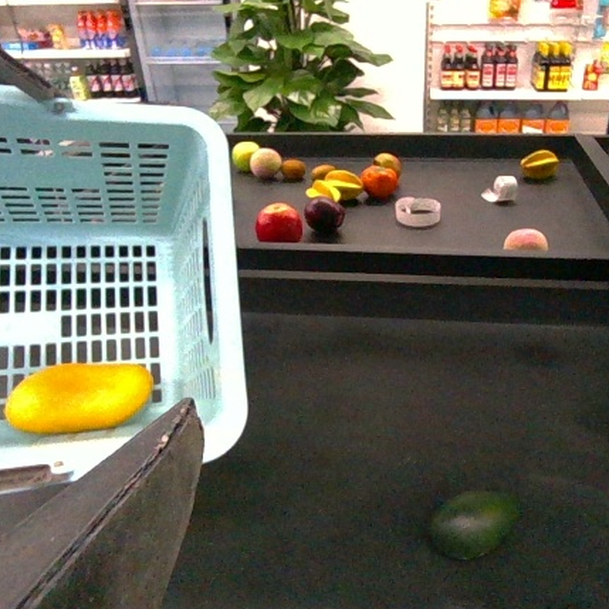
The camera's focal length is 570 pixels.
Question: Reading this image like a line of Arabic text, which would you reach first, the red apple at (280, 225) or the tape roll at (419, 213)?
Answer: the tape roll

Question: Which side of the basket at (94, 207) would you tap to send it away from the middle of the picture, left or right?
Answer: right

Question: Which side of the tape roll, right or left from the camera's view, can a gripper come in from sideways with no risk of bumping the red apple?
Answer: right

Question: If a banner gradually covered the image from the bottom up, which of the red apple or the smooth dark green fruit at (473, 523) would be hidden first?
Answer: the smooth dark green fruit

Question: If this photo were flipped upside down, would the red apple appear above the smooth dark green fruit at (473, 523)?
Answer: no

